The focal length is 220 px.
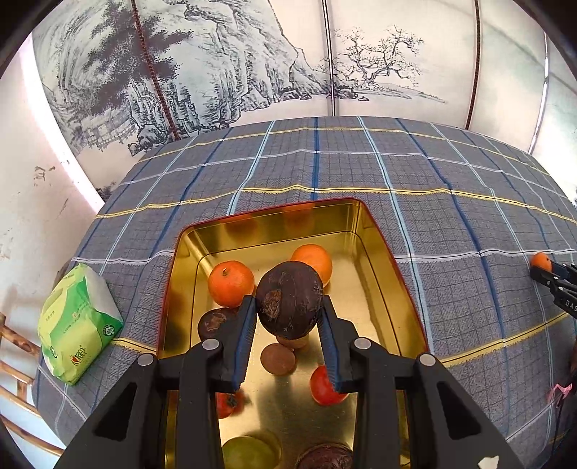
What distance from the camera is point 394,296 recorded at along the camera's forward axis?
15.2 cm

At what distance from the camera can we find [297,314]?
9.9cm

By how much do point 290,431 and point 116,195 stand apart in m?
0.521

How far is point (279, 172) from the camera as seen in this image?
316mm

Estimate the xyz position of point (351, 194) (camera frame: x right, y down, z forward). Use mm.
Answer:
(83, -64, 270)

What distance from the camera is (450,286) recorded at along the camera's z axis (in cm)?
17.4

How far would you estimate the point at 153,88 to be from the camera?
439mm

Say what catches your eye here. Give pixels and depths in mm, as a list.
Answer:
- dark brown wrinkled round fruit (290, 301): 100 mm

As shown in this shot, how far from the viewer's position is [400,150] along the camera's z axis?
0.338 meters

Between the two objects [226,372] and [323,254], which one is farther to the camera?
[323,254]

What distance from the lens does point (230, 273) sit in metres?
0.177

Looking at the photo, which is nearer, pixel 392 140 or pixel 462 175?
pixel 462 175

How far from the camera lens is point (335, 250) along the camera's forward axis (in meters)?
0.221

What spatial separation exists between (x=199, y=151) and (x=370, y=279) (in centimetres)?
42.4

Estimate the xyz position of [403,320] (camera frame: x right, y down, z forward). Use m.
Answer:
(0.084, 0.054, 0.137)

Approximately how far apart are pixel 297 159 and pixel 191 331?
0.286m

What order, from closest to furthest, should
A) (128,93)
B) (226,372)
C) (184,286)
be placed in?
(226,372) < (184,286) < (128,93)

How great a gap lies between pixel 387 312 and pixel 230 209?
211mm
